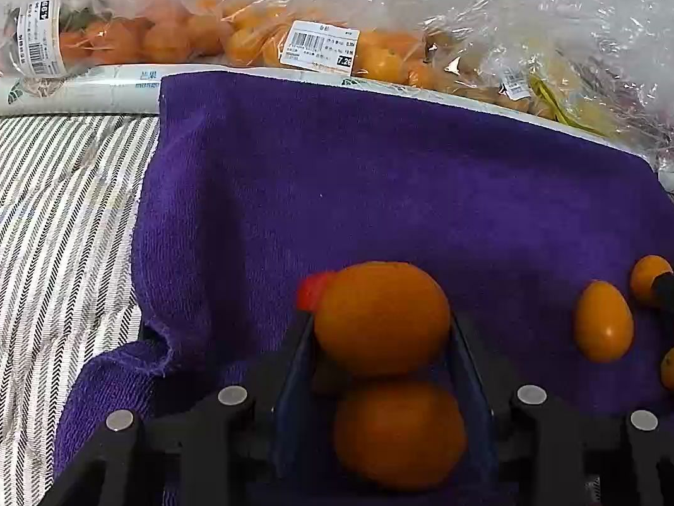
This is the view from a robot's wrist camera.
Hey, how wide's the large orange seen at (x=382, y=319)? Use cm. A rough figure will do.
around 4 cm
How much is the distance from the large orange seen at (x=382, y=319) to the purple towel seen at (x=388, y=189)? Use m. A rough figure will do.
around 0.12 m
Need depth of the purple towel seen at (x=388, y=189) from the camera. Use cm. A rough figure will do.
around 21 cm
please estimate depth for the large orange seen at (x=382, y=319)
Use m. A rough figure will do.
around 0.10 m
